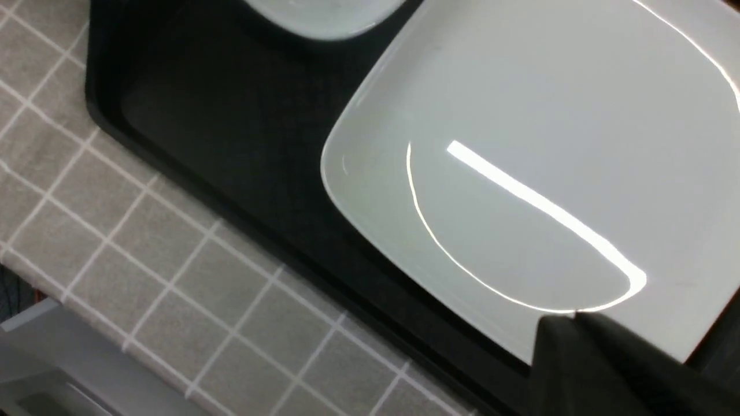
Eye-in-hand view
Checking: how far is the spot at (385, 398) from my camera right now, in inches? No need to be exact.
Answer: Depth: 12 inches.
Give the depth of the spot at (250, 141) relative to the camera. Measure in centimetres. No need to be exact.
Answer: Looks like 32 centimetres.
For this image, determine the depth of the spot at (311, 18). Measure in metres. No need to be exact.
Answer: 0.33 metres, roughly.
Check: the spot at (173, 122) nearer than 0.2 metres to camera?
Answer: No.
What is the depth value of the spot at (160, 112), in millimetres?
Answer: Depth: 325 millimetres.
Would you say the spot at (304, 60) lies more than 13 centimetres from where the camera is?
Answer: Yes.
